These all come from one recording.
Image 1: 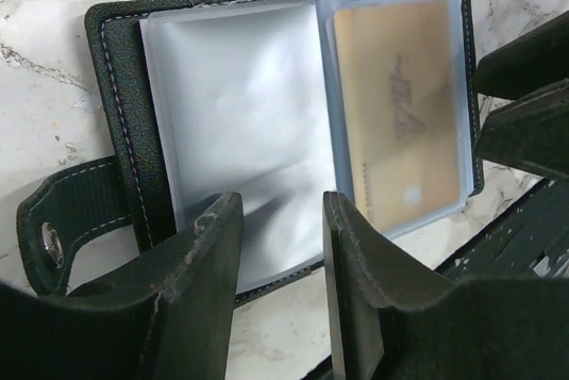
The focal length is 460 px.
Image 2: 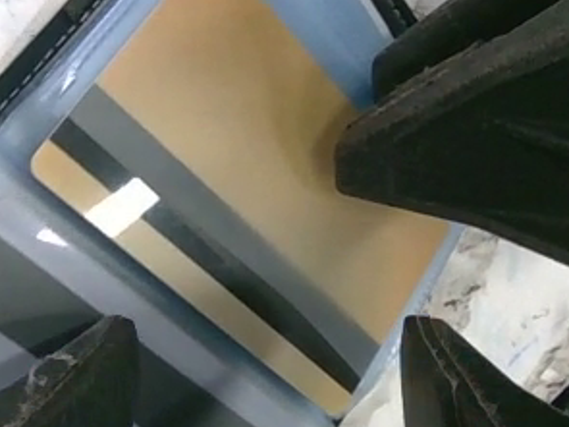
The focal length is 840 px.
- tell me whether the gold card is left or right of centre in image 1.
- Right
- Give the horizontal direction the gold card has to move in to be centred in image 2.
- Right
